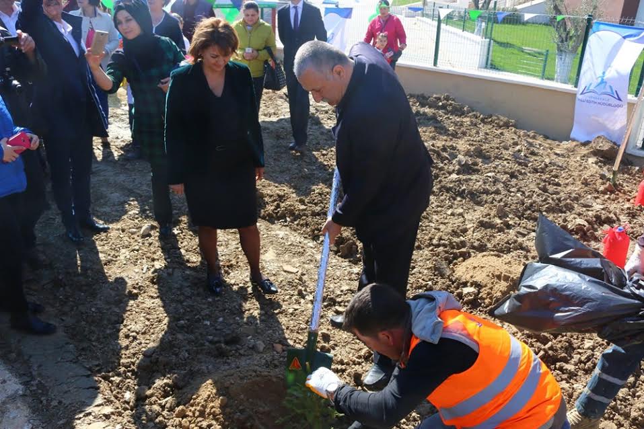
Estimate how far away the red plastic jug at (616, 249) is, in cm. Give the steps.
Opposite edges: (623, 226), (615, 265)
Physical span ≈ 24.4 cm
Apparent span = √((623 - 615)² + (265 - 226)²) = 40 px
Focal length ≈ 570 px
Depth = focal length · physical span / apparent span = 570 · 24.4 / 40 = 347.7 cm
